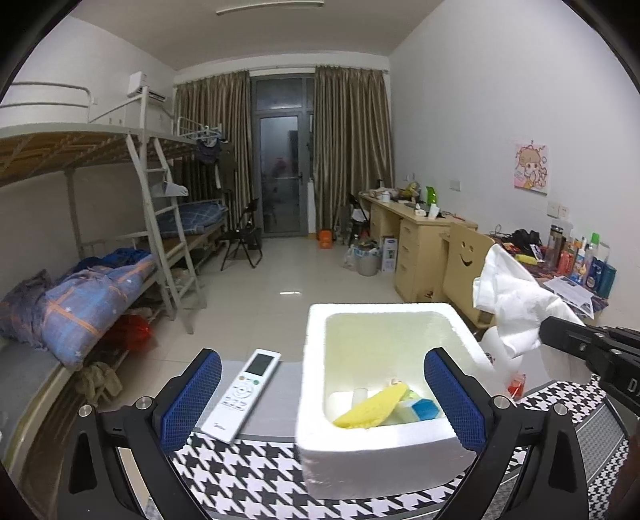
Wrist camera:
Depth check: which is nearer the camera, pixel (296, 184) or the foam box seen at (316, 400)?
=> Pretty sure it's the foam box seen at (316, 400).
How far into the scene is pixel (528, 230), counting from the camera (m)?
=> Roughly 1.129 meters from the viewpoint.
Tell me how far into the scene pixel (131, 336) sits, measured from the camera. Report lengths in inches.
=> Around 48.8 inches.
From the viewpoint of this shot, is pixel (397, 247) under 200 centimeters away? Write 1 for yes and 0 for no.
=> 0
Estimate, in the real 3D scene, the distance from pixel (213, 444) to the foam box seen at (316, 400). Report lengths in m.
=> roughly 0.219 meters
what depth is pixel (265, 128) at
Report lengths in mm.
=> It's about 3189 millimeters away.
